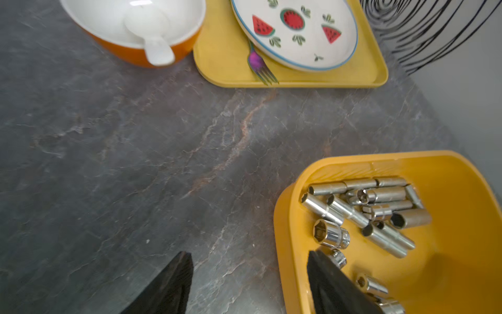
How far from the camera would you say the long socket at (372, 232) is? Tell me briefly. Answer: The long socket at (372, 232) appears at a camera distance of 203 millimeters.
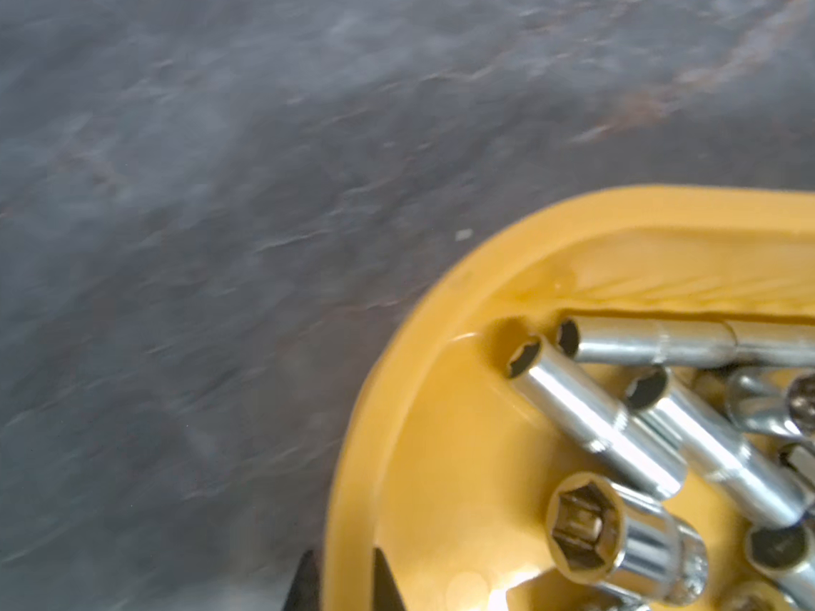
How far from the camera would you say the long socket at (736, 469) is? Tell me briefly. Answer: The long socket at (736, 469) appears at a camera distance of 118 millimeters.
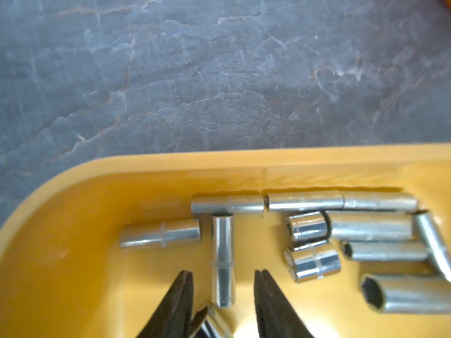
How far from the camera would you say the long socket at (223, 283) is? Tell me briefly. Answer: The long socket at (223, 283) appears at a camera distance of 112 millimeters.
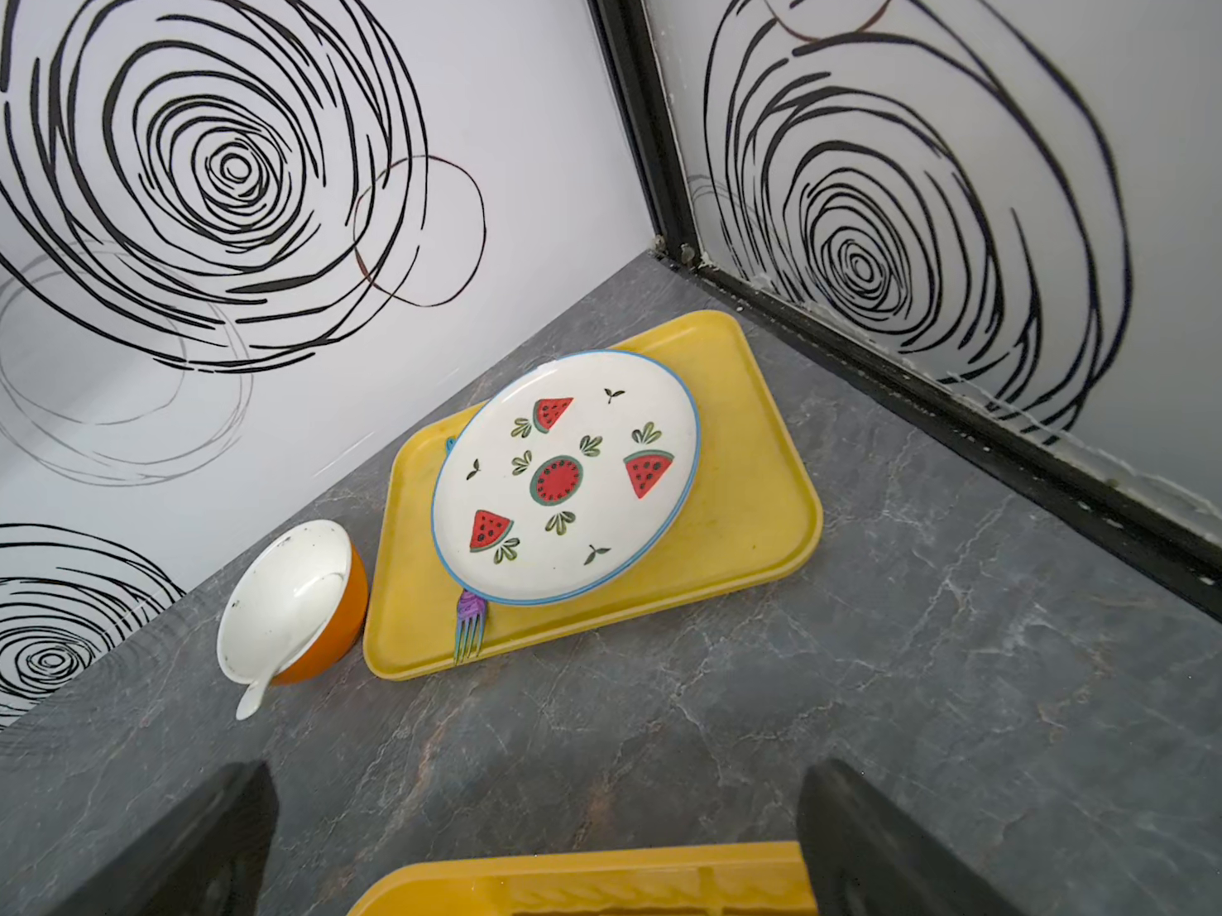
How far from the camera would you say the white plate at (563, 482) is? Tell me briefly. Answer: The white plate at (563, 482) appears at a camera distance of 398 millimeters.
